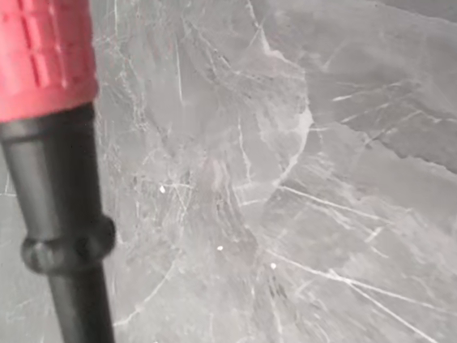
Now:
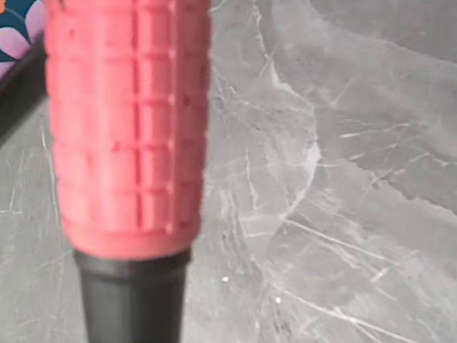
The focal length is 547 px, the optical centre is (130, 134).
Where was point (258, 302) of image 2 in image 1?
[254, 268]
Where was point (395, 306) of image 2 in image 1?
[390, 264]
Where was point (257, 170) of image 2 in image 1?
[249, 139]
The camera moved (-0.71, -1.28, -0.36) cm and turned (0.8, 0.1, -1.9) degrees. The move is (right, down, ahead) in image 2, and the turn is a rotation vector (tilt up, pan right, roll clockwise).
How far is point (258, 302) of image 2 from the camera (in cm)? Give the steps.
Match in image 1: (254, 268)
Lens distortion: small, but non-square pixels can throw off triangulation
Estimated depth ≈ 33.8 cm
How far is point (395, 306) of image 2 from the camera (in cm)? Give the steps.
Match in image 1: (390, 264)
Lens distortion: small, but non-square pixels can throw off triangulation
Estimated depth ≈ 29.1 cm
